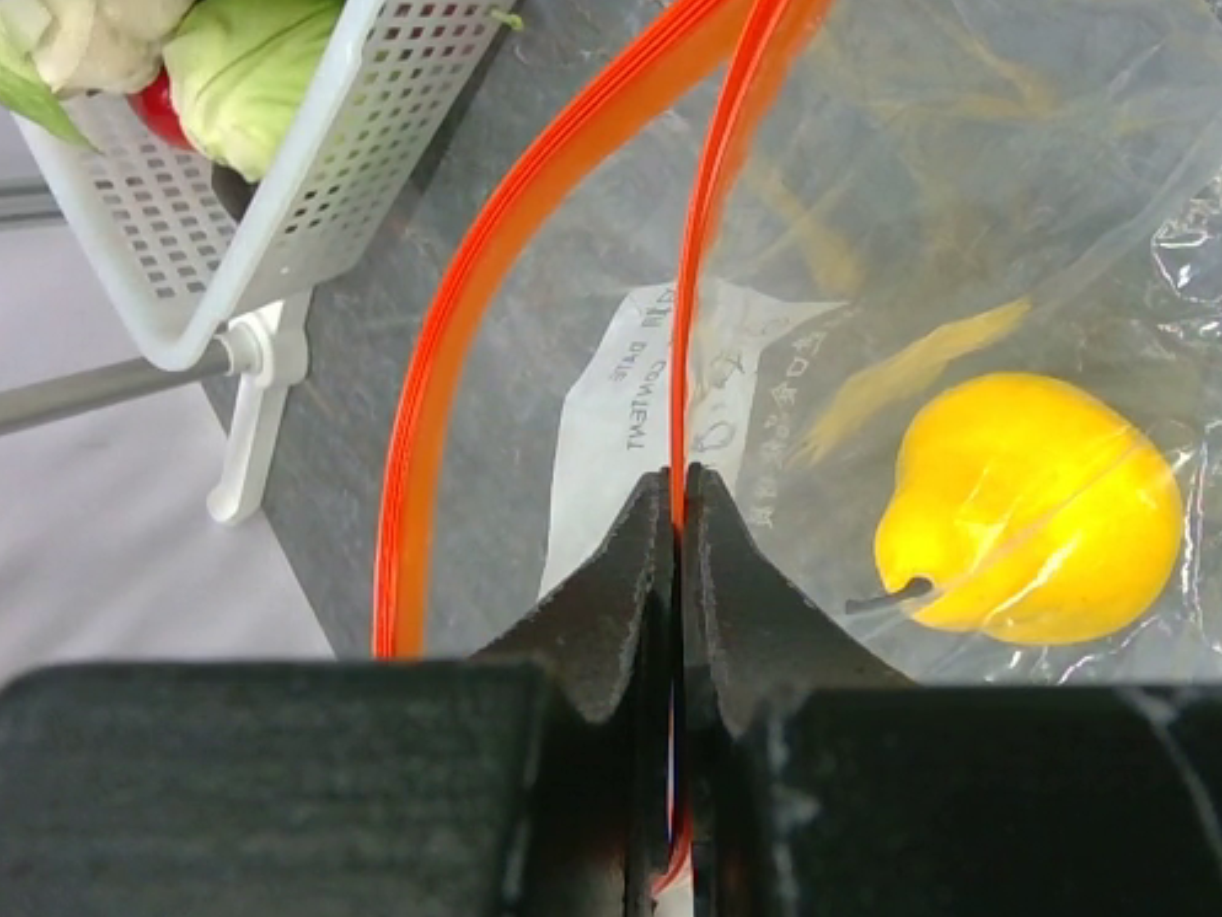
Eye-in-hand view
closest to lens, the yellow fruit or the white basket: the yellow fruit
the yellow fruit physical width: 7.2 centimeters
